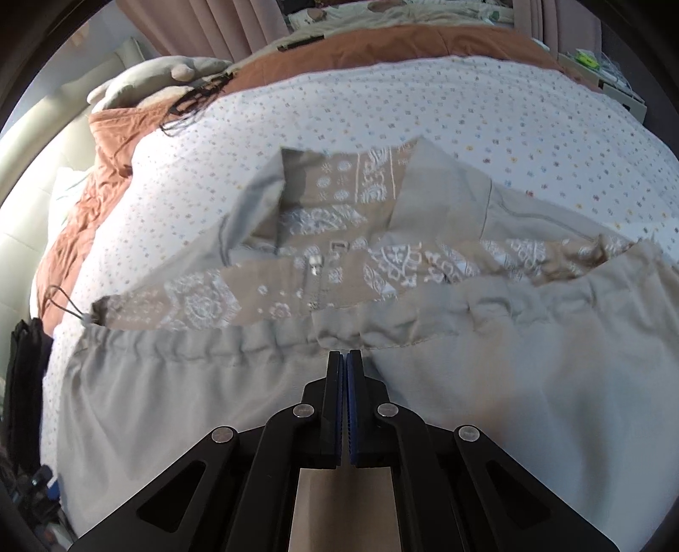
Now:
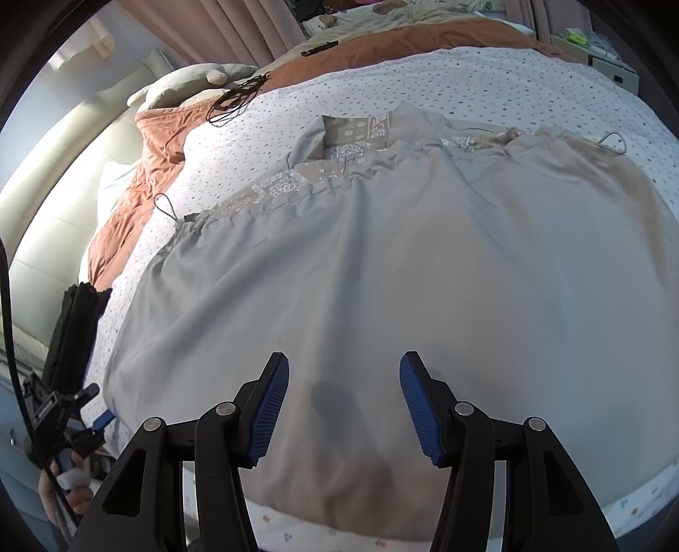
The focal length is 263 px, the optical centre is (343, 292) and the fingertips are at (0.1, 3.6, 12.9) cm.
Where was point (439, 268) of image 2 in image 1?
out of view
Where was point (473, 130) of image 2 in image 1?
[538, 222]
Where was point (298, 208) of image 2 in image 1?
[224, 378]
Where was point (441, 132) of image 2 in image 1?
[490, 220]
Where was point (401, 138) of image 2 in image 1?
[419, 232]
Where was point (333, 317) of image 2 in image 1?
out of view
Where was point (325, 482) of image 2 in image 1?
out of view
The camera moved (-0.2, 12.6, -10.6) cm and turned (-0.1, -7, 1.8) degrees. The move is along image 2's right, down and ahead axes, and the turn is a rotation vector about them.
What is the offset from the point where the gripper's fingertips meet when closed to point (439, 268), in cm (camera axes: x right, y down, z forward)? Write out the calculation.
In image 1: out of view, so can't triangulate
Depth ~ 15.3 cm
Right of the camera ~ 5.9 cm
Down from the camera ~ -1.4 cm
From the fingertips = (right, down, depth) - fingertips = (5.9, -1.4, 15.3) - (0.1, 3.6, 12.9) = (5.8, -5.0, 2.4) cm
Between the fingers? no
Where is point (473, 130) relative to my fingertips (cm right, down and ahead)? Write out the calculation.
In image 1: (538, 222)
Lens distortion: large, but it has little effect on this depth
Corrected for the turn = (538, 222) rotated by (0.1, 7, -1.8) degrees = (590, 207)
Disparity in x = 590 - 473 = 117 px
Pixels from centre = 590 - 343 = 247 px
Depth = (focal length * move right - pixels from centre * move ahead) / disparity = (263 * (-0.2) - 247 * (-10.6)) / 117 = (-52.6 - (-2618.2)) / 117 = 2565.6 / 117 = 21.9 cm
Right of the camera ~ 14.1 cm
Down from the camera ~ -17.5 cm
From the fingertips = (right, down, depth) - fingertips = (14.1, -17.5, 21.9) - (0.1, 3.6, 12.9) = (14.0, -21.1, 9.0) cm
Between the fingers? no
